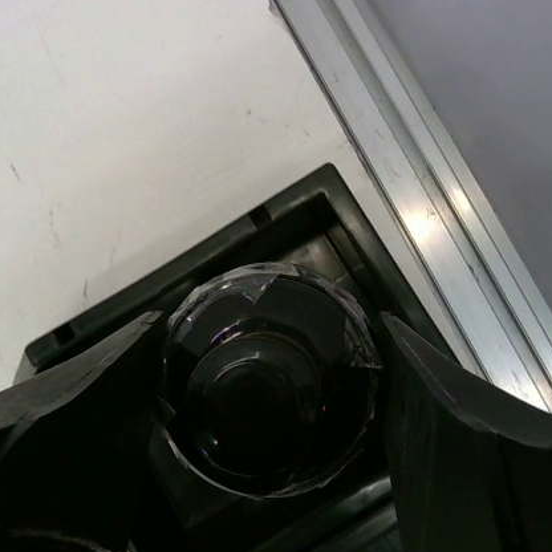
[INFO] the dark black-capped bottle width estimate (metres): 0.05
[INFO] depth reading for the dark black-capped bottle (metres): 0.11
